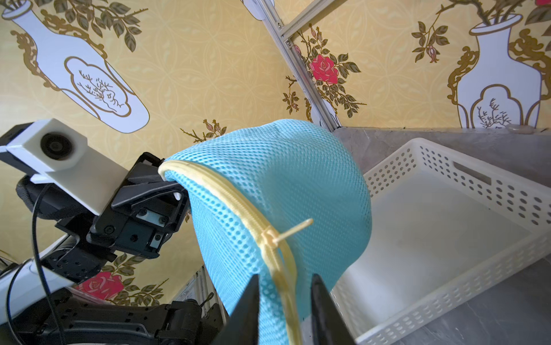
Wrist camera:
find the forward offset of the white perforated basket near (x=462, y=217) from the fingertips along the approach axis
(in centimetres)
22.1 centimeters
